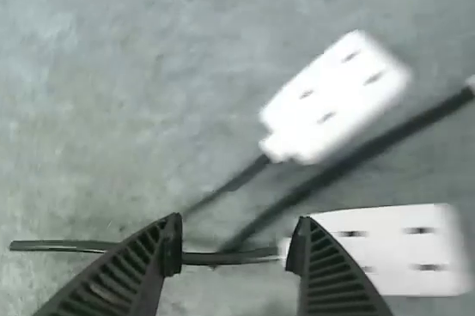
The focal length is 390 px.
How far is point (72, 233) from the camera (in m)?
0.195
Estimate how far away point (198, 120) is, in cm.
18.3
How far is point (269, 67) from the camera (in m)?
0.176
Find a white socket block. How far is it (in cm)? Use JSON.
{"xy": [332, 96], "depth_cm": 14.7}
